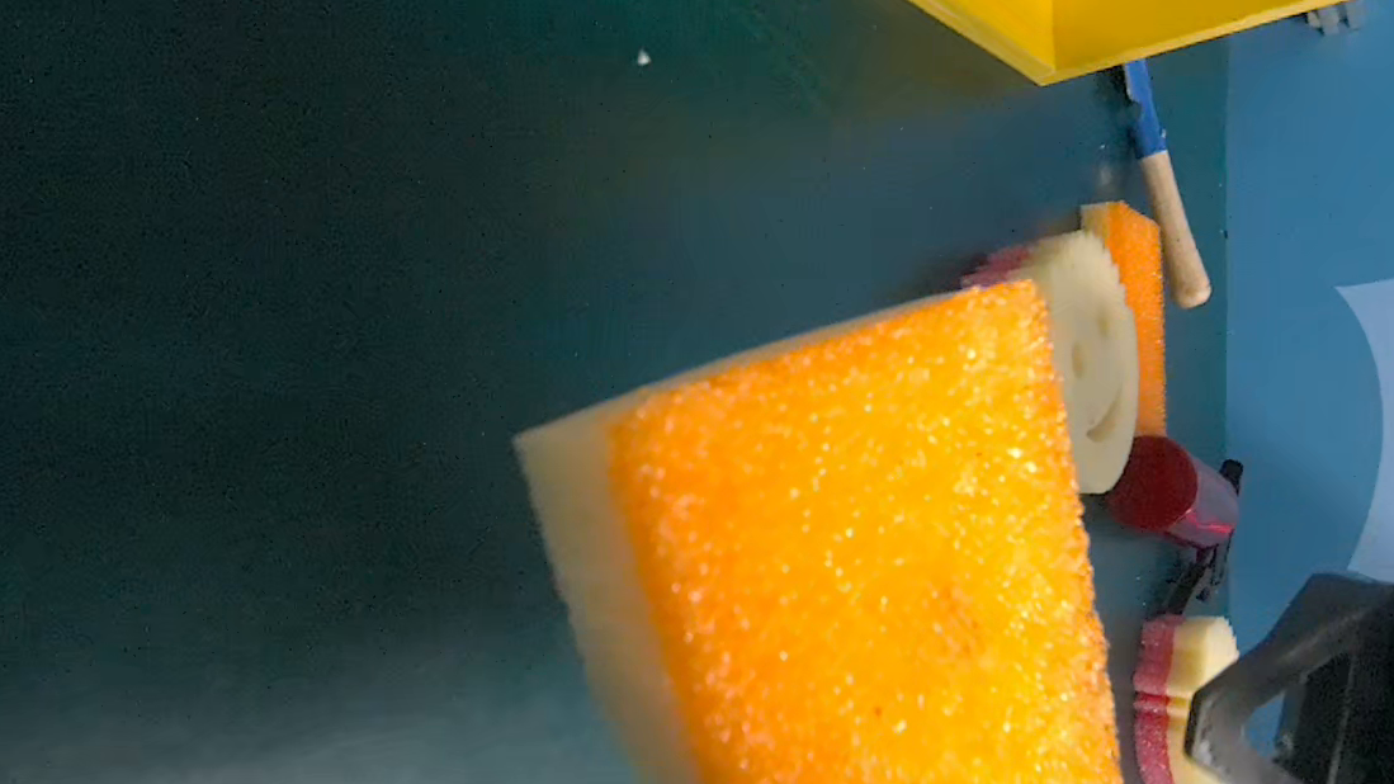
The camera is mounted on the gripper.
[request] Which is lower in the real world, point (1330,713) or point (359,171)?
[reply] Point (359,171)
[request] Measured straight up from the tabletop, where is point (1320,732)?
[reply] Roughly 12.8 cm
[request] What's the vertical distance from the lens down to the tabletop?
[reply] Roughly 16.3 cm
